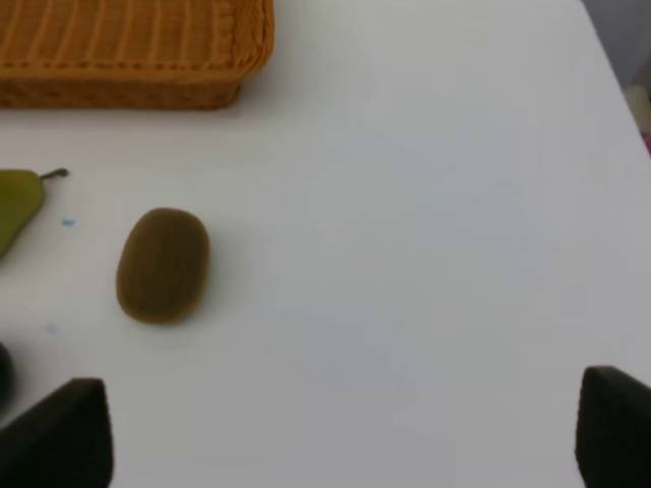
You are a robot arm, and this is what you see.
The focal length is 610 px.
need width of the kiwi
0.057 m
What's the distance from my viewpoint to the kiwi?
0.391 m
